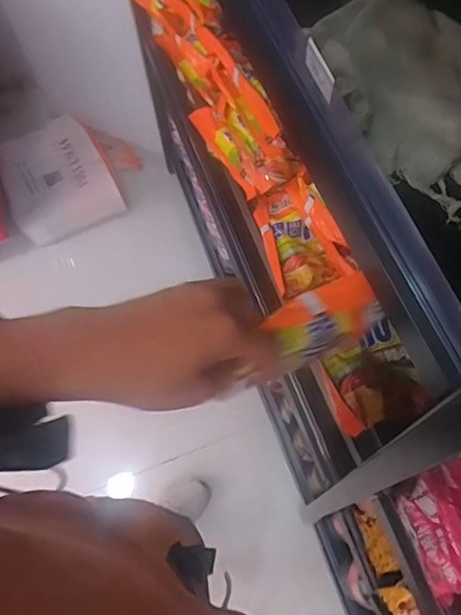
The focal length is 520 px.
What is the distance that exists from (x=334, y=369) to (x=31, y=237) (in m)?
1.44

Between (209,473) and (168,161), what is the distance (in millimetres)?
964

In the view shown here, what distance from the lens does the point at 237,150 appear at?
638 mm

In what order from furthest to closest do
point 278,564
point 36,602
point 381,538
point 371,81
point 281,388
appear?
point 278,564
point 281,388
point 381,538
point 371,81
point 36,602

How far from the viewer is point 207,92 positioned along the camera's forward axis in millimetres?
692

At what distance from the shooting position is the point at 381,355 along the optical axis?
56.4 cm

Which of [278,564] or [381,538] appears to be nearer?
[381,538]

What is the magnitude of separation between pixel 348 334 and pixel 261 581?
1154 millimetres

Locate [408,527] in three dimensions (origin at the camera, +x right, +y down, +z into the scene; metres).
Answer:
(0.170, 0.208, 0.488)

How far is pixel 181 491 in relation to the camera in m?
1.31

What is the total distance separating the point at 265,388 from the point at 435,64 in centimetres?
91.4

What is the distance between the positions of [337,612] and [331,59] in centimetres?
127.9

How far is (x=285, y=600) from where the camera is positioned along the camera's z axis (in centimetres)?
130.8

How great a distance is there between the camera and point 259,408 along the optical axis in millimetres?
1387

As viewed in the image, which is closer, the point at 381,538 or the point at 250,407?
the point at 381,538

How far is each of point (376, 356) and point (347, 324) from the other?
0.19 meters

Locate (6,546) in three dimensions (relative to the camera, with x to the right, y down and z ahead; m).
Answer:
(-0.108, 0.116, 0.267)

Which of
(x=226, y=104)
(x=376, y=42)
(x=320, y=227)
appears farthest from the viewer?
(x=226, y=104)

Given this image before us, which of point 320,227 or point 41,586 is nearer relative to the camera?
point 41,586

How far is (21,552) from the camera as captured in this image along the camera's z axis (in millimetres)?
277

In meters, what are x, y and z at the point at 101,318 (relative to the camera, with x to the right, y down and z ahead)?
(-0.080, 0.007, 0.329)

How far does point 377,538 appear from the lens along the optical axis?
0.77 metres

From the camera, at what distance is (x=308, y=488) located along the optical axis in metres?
1.21
